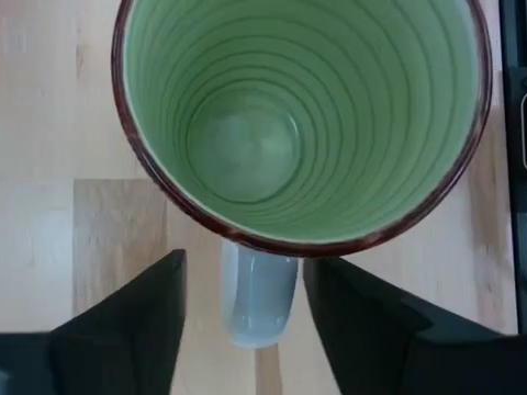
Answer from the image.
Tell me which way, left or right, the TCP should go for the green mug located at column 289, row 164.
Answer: right
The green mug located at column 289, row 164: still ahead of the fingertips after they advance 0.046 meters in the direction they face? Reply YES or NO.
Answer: YES
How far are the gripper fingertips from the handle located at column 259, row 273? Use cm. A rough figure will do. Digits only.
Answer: 1
